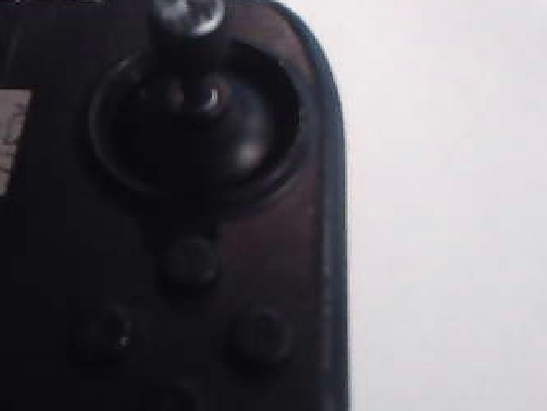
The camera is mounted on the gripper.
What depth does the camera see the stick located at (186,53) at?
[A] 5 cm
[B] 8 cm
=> [B] 8 cm
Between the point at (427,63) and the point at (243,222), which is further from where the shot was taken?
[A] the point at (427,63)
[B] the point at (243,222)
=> [A] the point at (427,63)
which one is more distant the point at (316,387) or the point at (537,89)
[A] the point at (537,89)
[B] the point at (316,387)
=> [A] the point at (537,89)
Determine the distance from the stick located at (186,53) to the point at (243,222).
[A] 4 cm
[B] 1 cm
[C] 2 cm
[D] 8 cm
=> [C] 2 cm
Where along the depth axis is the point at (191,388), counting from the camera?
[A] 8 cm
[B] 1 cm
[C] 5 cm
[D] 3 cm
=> [A] 8 cm
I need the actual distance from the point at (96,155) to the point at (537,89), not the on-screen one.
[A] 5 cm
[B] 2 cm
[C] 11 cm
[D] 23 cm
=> [C] 11 cm
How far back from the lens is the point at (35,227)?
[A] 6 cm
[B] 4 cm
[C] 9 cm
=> [C] 9 cm
